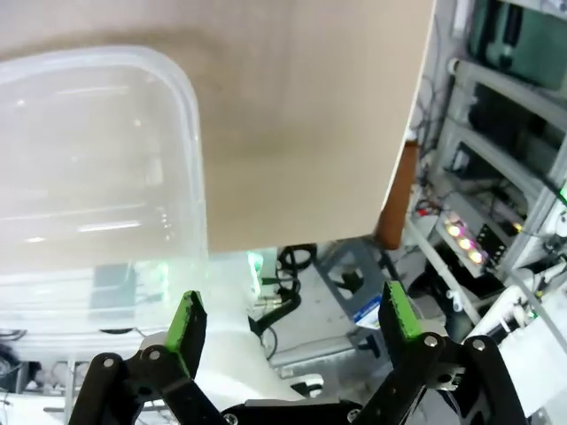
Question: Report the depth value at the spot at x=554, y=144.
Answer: About 1.103 metres.

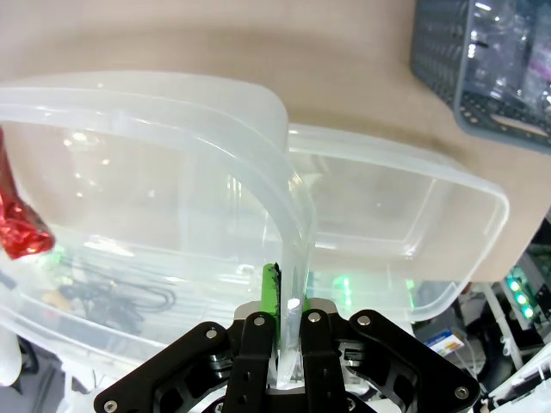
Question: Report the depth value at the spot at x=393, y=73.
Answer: About 0.282 metres.

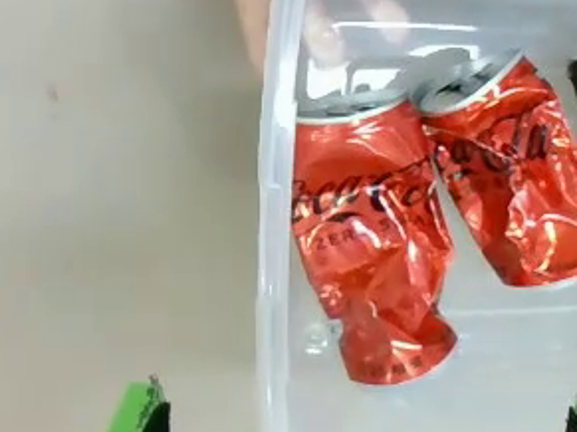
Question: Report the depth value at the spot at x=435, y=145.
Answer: About 0.275 metres.

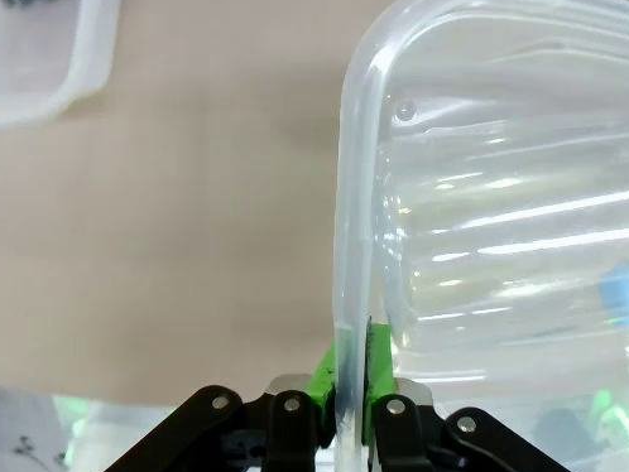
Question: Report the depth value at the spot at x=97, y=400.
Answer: About 0.416 metres.

